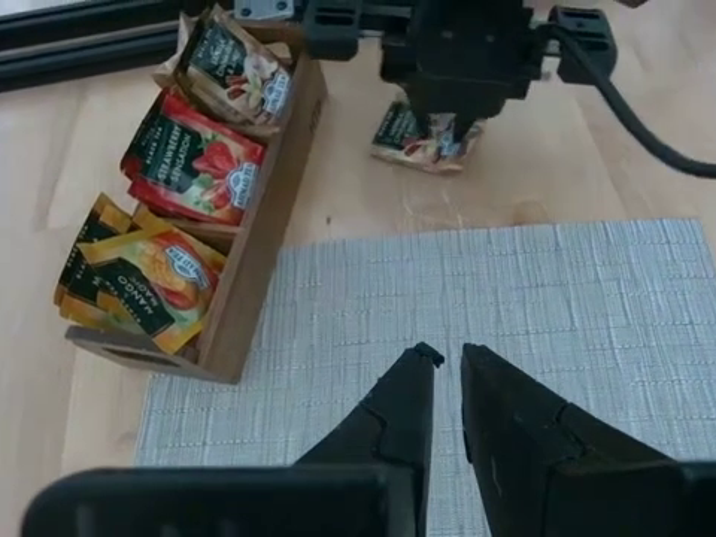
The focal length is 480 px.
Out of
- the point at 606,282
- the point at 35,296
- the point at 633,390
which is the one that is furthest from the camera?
the point at 35,296

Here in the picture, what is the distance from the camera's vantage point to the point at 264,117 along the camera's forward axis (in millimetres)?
319

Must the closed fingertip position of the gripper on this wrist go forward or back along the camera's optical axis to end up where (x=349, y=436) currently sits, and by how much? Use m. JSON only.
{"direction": "back", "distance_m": 0.043}

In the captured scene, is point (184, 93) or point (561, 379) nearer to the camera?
point (561, 379)

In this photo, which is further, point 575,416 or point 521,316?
point 521,316

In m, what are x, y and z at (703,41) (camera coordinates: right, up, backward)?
(0.276, 0.182, -0.363)

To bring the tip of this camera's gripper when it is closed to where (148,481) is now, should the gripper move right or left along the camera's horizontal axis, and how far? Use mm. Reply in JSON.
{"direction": "left", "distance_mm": 34}

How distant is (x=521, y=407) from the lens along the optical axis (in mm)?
71

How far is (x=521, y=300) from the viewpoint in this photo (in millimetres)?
293

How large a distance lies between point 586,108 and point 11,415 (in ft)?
1.446

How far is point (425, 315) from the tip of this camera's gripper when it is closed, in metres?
0.192

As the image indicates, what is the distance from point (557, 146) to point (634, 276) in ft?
0.361

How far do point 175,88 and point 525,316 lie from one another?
25.4 cm

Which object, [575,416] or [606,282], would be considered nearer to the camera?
[575,416]

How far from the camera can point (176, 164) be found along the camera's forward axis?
0.289 meters

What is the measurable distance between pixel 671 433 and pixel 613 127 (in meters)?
0.215

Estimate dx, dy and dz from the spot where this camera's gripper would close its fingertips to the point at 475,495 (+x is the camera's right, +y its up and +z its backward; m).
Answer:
(0.043, -0.100, -0.141)

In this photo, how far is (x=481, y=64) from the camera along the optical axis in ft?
0.786

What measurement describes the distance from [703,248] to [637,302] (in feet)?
0.196

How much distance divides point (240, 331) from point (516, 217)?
193mm

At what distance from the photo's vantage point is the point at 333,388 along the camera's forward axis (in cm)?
28.8

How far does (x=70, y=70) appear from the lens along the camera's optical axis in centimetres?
43.3

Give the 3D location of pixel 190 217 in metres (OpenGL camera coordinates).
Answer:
(-0.097, 0.030, -0.289)

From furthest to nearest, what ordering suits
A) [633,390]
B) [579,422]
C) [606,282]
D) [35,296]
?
[35,296] → [606,282] → [633,390] → [579,422]

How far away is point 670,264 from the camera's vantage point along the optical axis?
288 millimetres

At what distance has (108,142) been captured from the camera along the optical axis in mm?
401

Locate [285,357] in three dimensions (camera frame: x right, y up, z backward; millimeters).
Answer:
(-44, -55, -301)
